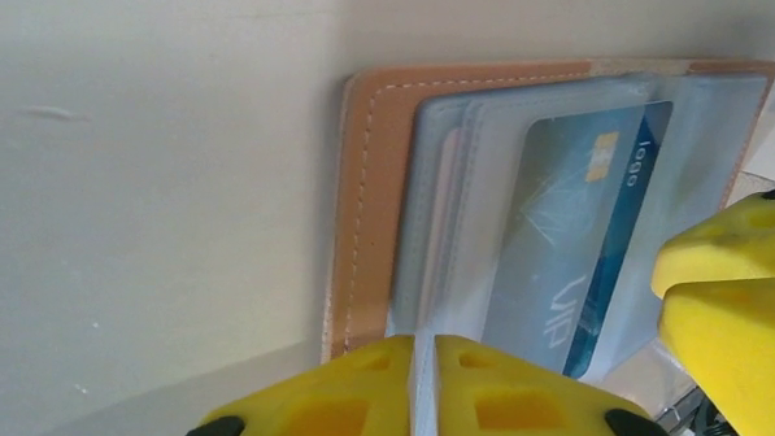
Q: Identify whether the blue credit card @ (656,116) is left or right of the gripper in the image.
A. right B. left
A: A
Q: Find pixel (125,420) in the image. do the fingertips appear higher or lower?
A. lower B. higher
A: B
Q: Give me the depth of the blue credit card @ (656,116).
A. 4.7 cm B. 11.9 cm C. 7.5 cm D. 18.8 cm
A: B
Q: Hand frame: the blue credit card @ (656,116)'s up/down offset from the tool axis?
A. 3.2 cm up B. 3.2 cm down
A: A
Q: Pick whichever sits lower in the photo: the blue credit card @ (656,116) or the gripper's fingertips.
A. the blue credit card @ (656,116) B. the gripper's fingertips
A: B
